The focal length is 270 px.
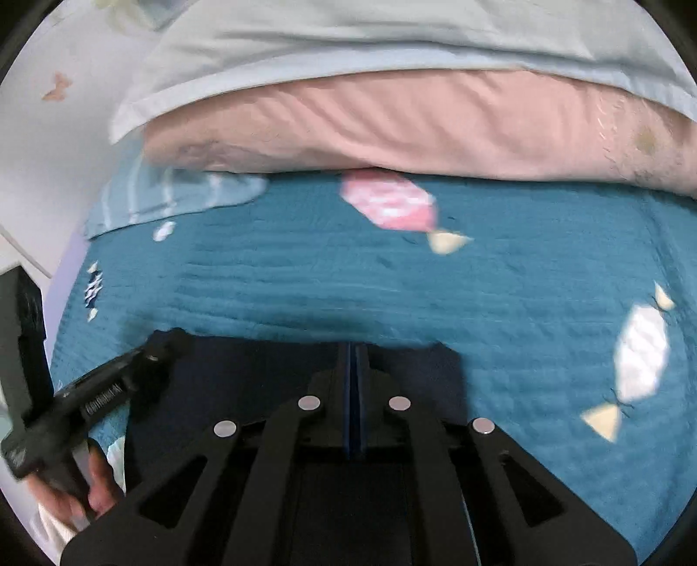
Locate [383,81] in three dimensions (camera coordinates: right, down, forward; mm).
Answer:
(28, -162, 167)

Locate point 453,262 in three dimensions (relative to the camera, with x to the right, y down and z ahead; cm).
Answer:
(7.4, -1.6, 17.9)

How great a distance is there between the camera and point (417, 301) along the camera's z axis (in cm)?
17.1

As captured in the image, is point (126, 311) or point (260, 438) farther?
point (126, 311)

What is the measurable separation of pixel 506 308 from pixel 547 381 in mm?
56

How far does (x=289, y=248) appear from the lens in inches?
8.65

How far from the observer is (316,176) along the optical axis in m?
0.263

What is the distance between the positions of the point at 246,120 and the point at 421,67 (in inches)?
6.44

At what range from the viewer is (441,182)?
0.721ft

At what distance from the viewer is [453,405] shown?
0.421 feet

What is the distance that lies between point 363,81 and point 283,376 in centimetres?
22.5

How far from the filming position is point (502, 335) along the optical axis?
14.5cm

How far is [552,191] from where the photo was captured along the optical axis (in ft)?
0.616

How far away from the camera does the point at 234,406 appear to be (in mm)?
142

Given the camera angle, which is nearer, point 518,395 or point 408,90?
point 518,395

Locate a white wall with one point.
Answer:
(52,131)

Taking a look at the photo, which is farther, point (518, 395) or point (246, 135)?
point (246, 135)

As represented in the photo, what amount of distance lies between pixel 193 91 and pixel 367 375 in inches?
11.56
